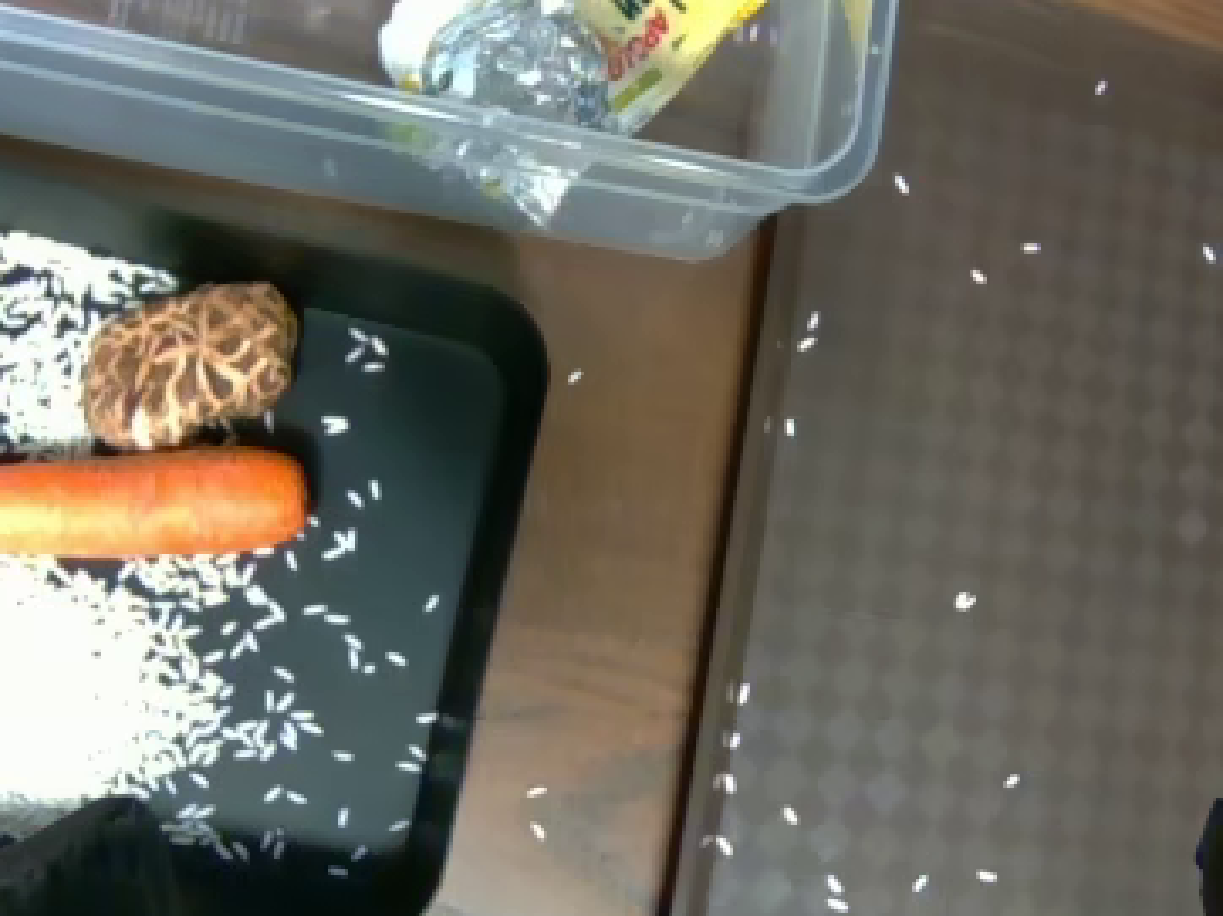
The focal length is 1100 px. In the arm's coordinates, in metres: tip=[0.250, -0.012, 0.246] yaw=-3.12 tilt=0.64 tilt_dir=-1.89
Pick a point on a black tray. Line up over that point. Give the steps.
Black tray: at (451, 731)
Going straight down, the gripper lands at: (486, 680)
Error right in the picture ≈ -0.009 m
Error up in the picture ≈ -0.015 m
Picture right, in the arm's axes = (cos(yaw), sin(yaw)) = (cos(-3.12), sin(-3.12)) = (-1.000, -0.022)
Picture up, in the arm's axes = (-sin(yaw), cos(yaw)) = (0.022, -1.000)
Move = error right × picture right + error up × picture up = -0.009 × (-1.000, -0.022) + (-0.015) × (0.022, -1.000) = (0.009, 0.015) m
Goal = tip + move = (0.250, -0.012) + (0.009, 0.015) = (0.259, 0.003) m
Length of the move = √(0.009² + 0.015²) = 0.017 m
Already lined up (within 0.02 m)? 0.017 < 0.02, so yes
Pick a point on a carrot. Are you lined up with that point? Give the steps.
Carrot: at (25, 501)
Going straight down, the gripper lands at: (486, 680)
Error right in the picture ≈ -0.126 m
Error up in the picture ≈ 0.048 m
Picture right, in the arm's axes = (cos(yaw), sin(yaw)) = (cos(-3.12), sin(-3.12)) = (-1.000, -0.022)
Picture up, in the arm's axes = (-sin(yaw), cos(yaw)) = (0.022, -1.000)
Move = error right × picture right + error up × picture up = -0.126 × (-1.000, -0.022) + 0.048 × (0.022, -1.000) = (0.127, -0.045) m
Goal = tip + move = (0.250, -0.012) + (0.127, -0.045) = (0.377, -0.057) m
Length of the move = √(0.127² + (-0.045)²) = 0.135 m
Lined up (within 0.02 m)? 0.135 ≥ 0.02, so no
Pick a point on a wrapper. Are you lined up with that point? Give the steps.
Wrapper: at (488, 59)
Going straight down, the gripper lands at: (486, 680)
Error right in the picture ≈ -0.009 m
Error up in the picture ≈ 0.173 m
Picture right, in the arm's axes = (cos(yaw), sin(yaw)) = (cos(-3.12), sin(-3.12)) = (-1.000, -0.022)
Picture up, in the arm's axes = (-sin(yaw), cos(yaw)) = (0.022, -1.000)
Move = error right × picture right + error up × picture up = -0.009 × (-1.000, -0.022) + 0.173 × (0.022, -1.000) = (0.013, -0.173) m
Goal = tip + move = (0.250, -0.012) + (0.013, -0.173) = (0.263, -0.185) m
Length of the move = √(0.013² + (-0.173)²) = 0.173 m
Lined up (within 0.02 m)? 0.173 ≥ 0.02, so no
